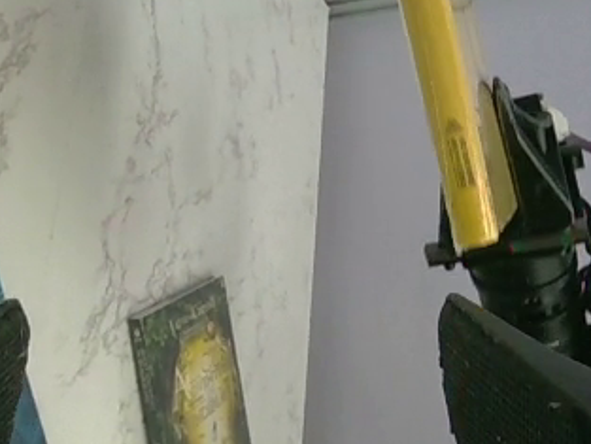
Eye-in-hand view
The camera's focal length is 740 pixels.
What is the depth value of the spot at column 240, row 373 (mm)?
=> 769
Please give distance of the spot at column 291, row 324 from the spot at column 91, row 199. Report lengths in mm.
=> 420
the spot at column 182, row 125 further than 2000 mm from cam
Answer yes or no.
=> No.
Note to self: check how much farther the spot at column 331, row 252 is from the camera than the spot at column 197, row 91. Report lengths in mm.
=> 320
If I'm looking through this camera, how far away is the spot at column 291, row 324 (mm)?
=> 911
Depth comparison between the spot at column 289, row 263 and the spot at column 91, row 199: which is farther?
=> spot at column 289, row 263
